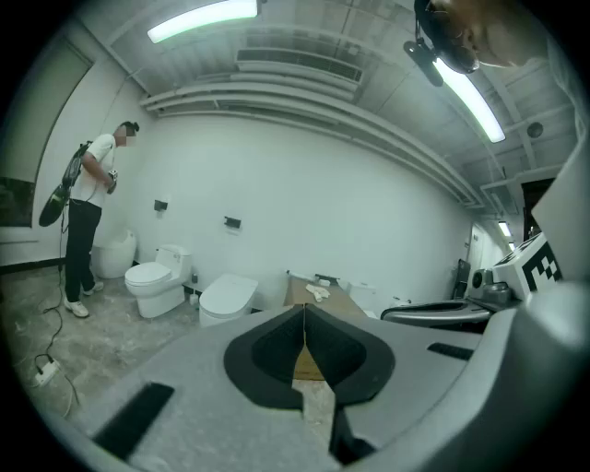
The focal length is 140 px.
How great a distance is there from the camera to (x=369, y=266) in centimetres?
168.7

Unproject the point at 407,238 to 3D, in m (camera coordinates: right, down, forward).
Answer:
(1.551, 0.026, 1.727)

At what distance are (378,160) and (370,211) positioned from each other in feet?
2.487

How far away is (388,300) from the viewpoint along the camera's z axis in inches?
68.44

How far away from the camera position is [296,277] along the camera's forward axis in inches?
58.91

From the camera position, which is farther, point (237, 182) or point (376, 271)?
point (376, 271)

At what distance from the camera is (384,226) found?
5.524ft

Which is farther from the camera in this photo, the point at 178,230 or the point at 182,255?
the point at 178,230

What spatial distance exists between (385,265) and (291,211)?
1.440m

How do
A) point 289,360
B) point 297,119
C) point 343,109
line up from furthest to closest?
point 297,119 > point 343,109 > point 289,360

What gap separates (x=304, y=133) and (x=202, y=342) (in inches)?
80.38

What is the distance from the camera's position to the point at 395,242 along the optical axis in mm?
1708

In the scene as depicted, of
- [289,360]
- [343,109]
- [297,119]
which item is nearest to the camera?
[289,360]

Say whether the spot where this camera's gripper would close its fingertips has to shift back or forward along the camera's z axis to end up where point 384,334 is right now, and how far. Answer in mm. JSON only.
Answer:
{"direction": "back", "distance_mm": 51}

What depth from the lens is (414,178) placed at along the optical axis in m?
1.715

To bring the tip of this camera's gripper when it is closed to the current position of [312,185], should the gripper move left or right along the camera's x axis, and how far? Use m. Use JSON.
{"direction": "right", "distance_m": 0.150}

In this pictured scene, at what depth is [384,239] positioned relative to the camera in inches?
66.58

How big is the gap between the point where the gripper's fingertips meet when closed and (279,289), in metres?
1.627

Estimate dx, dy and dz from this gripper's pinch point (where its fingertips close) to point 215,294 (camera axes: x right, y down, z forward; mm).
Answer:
(-698, 423, 882)

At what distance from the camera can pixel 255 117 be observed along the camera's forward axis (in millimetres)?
1443

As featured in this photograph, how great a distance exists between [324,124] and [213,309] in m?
2.258

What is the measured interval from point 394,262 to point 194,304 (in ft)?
8.705

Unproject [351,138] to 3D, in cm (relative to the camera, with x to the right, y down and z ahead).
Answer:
(66.1, -124.6, 150.0)

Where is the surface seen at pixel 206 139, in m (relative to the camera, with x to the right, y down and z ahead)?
(-1.260, -1.308, 1.445)

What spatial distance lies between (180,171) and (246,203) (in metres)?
1.106

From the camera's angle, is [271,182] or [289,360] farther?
[271,182]

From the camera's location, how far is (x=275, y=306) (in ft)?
5.291
